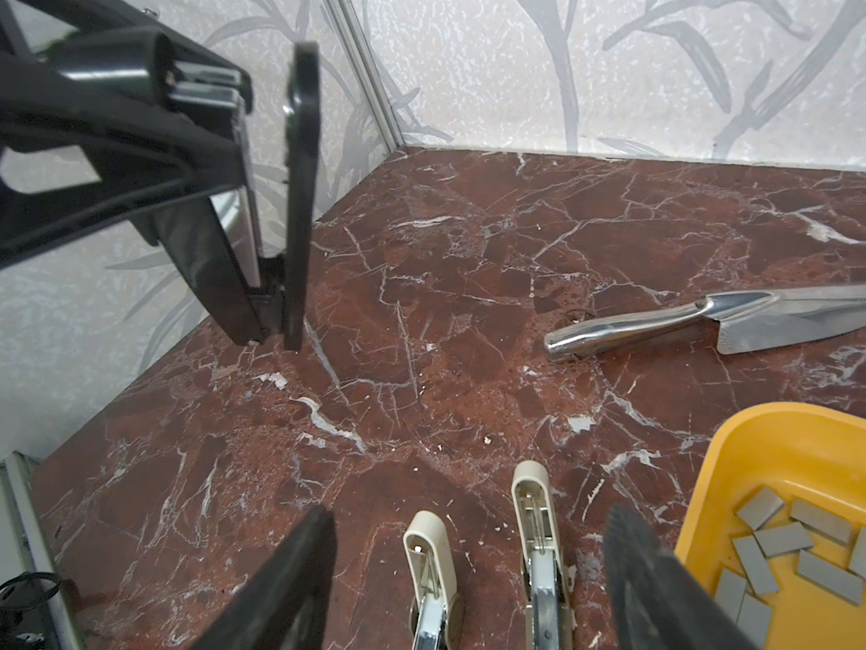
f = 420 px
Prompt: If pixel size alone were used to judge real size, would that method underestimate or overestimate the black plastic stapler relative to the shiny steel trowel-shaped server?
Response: overestimate

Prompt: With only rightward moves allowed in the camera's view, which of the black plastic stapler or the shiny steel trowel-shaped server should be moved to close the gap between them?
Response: the black plastic stapler

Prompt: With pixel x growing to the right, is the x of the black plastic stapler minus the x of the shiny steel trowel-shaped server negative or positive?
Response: negative

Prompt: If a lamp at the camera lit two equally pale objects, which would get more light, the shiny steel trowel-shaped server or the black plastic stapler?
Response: the black plastic stapler

